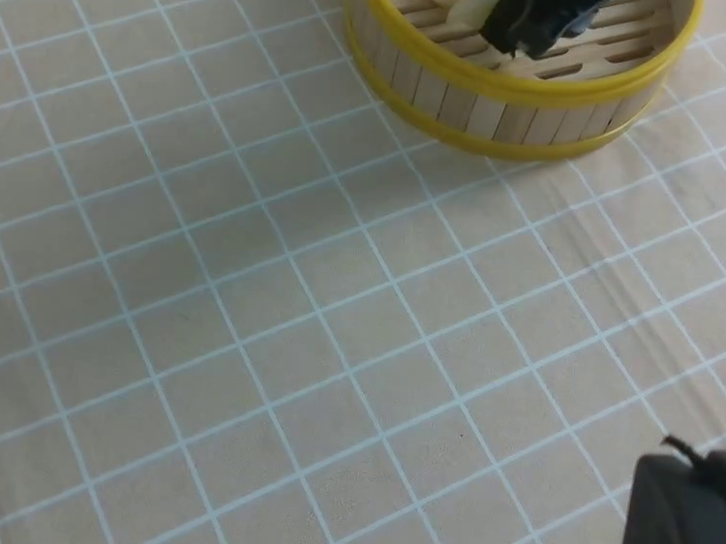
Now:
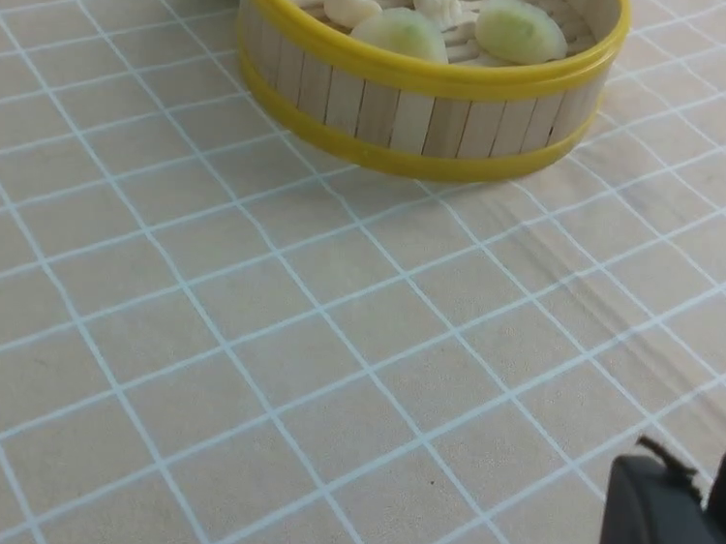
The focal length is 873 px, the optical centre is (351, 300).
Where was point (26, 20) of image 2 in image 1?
out of view
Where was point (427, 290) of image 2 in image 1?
[480, 269]
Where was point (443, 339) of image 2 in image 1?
[487, 315]
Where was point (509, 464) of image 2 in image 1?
[522, 425]
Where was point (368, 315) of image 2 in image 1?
[430, 289]
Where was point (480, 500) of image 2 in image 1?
[495, 452]
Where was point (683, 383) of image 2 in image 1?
[674, 367]
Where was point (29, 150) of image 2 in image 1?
[170, 118]
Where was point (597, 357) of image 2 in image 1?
[608, 338]
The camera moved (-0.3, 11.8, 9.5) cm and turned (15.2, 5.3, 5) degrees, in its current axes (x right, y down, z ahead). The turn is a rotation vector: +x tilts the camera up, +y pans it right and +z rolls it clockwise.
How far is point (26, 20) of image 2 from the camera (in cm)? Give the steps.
In image 1: out of view, so can't triangulate
Depth ≈ 51.4 cm
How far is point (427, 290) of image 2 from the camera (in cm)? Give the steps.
In image 1: (480, 269)
Lens distortion: small
Without the rotation = (480, 269) rotated by (-15.2, -5.3, -5) degrees = (407, 495)
Disparity in y = 495 - 290 = 205 px
Pixels from centre = 495 - 300 = 195 px
Depth = (focal length * move down - pixels from centre * move ahead) / disparity = (873 * 11.8 - 195 * 9.5) / 205 = (10301.4 - 1852.5) / 205 = 8448.9 / 205 = 41.2 cm
